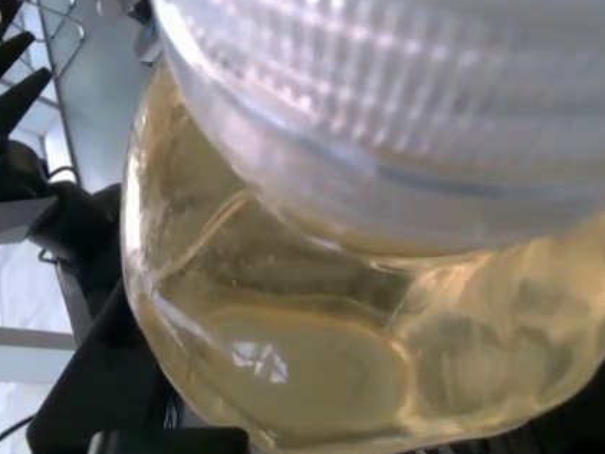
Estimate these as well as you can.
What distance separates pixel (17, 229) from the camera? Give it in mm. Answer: 489 millimeters
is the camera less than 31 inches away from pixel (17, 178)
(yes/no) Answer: Yes
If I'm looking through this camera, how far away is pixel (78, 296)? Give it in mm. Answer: 563 millimeters
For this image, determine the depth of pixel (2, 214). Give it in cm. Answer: 47.4 centimeters
